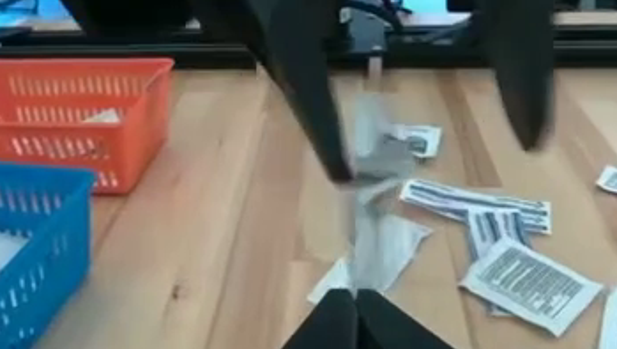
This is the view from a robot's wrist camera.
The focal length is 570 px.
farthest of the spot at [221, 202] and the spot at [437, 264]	spot at [221, 202]
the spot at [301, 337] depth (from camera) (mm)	81
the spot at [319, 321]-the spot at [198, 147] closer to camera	spot at [319, 321]
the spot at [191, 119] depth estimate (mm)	492
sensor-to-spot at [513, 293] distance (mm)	290
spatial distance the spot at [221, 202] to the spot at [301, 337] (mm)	303
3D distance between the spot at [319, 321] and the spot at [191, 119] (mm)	422
